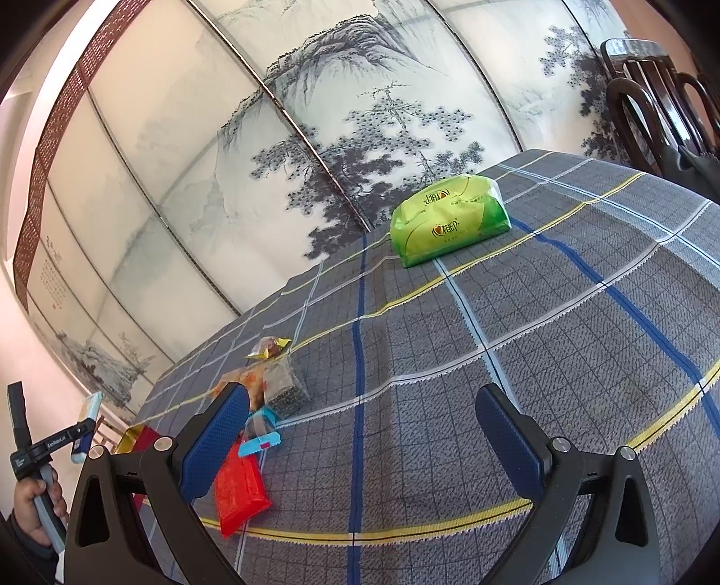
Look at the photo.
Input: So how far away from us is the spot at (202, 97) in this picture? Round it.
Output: I'd say 19 inches.
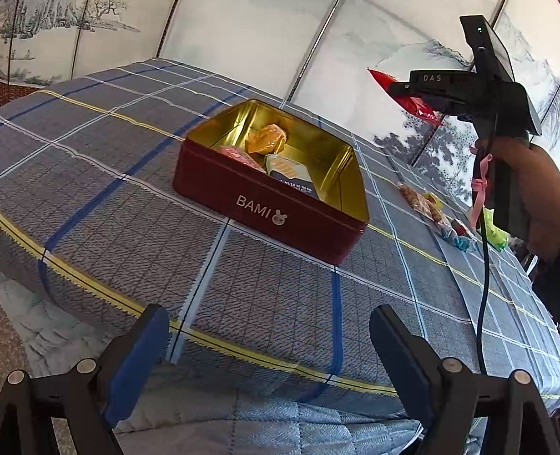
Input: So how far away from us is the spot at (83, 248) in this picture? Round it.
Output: I'd say 6 inches.
